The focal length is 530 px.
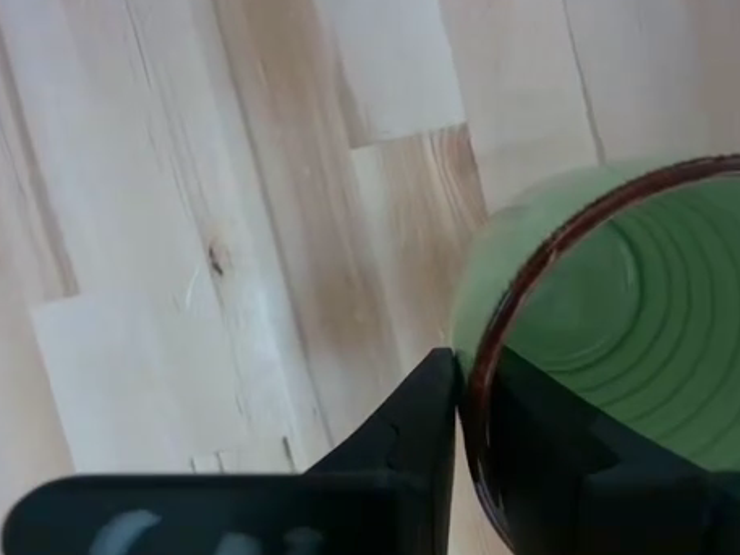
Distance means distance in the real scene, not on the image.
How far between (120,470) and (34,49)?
160mm

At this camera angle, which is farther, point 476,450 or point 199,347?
point 199,347

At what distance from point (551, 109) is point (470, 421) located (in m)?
0.138

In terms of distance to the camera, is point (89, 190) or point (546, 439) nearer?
point (546, 439)

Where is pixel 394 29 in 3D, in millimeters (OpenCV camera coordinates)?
(9, -89, 189)

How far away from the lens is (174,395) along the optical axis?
0.206 metres

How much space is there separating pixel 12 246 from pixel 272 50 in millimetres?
122

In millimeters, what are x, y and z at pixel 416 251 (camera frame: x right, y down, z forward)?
(18, -10, 193)

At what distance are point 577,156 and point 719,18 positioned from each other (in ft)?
0.232

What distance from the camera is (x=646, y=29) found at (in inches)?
7.07

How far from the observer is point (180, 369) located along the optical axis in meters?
0.205

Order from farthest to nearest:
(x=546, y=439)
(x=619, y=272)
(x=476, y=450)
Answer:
(x=619, y=272) → (x=476, y=450) → (x=546, y=439)

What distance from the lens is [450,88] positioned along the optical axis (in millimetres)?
188

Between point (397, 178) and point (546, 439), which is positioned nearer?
point (546, 439)

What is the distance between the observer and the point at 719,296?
12.6cm

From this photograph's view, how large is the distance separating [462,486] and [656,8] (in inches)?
7.49

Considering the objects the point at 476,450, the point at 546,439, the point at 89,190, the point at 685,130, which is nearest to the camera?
the point at 546,439

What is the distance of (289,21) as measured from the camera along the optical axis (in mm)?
192

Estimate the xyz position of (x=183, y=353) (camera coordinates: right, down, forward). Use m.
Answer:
(-0.069, 0.029, 0.204)

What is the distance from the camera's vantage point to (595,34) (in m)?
0.181

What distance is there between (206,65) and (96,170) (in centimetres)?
5.6

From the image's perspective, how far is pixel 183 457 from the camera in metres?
0.207

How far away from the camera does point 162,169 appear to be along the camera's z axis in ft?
0.658
